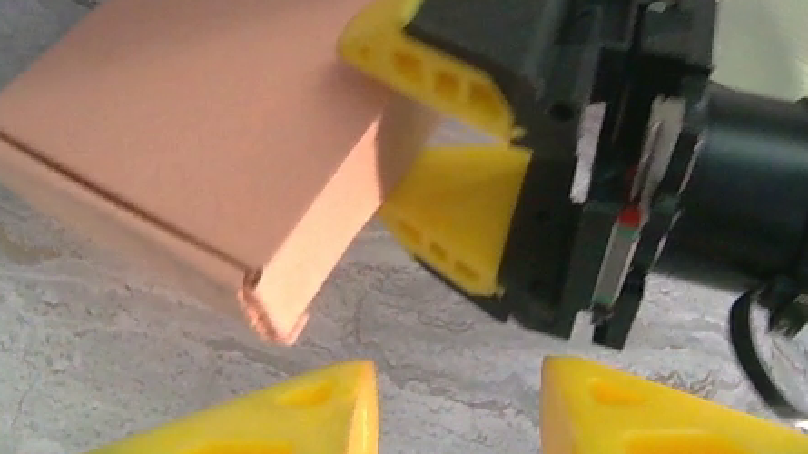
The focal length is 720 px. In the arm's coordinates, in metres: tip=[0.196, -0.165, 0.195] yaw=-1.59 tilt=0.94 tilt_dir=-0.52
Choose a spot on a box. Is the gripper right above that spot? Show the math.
Box: at (202, 102)
Where the gripper would land: (162, 387)
Gap right in the picture ≈ -0.012 m (as if seen from straight overhead; perspective puts the point's pixel right of the landing spot)
Gap up in the picture ≈ 0.077 m
Picture right, in the arm's axes = (cos(yaw), sin(yaw)) = (cos(-1.59), sin(-1.59)) = (-0.019, -1.000)
Picture up, in the arm's axes = (-sin(yaw), cos(yaw)) = (1.000, -0.019)
Move = gap right * picture right + gap up * picture up = -0.012 * (-0.019, -1.000) + 0.077 * (1.000, -0.019) = (0.077, 0.011) m
Goal = tip + move = (0.196, -0.165) + (0.077, 0.011) = (0.273, -0.154) m
Distance to move = sqrt(0.077^2 + 0.011^2) = 0.078 m
Lined up (within 0.02 m)? 0.078 >= 0.02, so no
